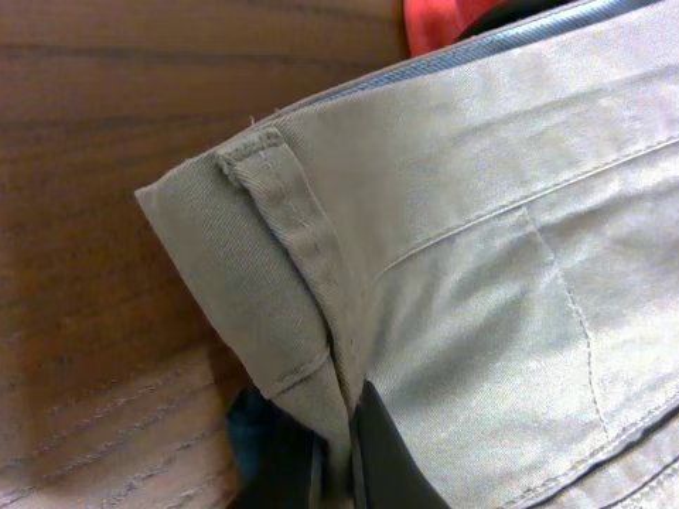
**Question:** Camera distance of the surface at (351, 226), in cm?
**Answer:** 10.9

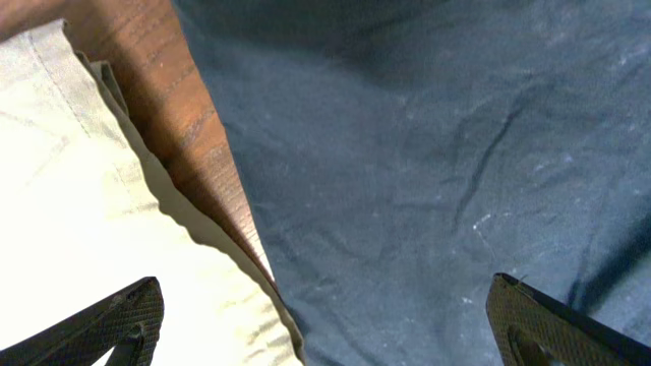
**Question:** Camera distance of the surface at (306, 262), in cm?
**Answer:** 21.7

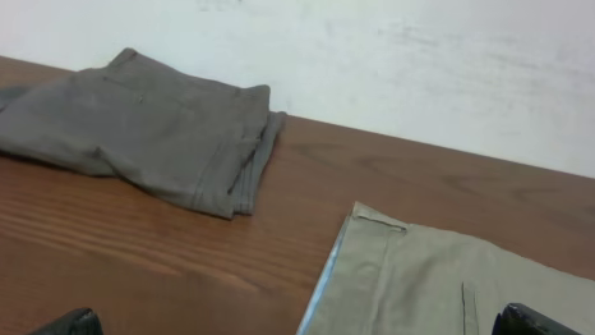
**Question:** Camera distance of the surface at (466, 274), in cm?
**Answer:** 37.1

